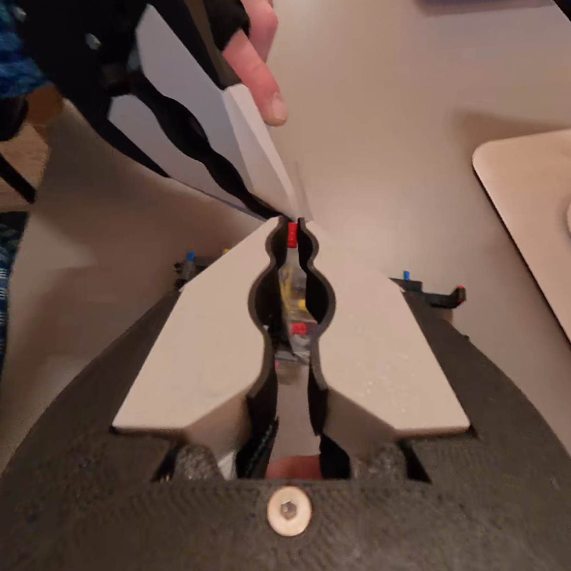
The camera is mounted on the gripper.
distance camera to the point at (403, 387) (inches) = 2.8
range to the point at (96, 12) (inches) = 5.5
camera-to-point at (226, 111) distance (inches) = 5.7
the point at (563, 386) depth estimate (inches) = 9.6
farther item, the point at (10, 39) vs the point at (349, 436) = point at (10, 39)
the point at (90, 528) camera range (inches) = 2.0
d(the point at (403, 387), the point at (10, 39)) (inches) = 13.8
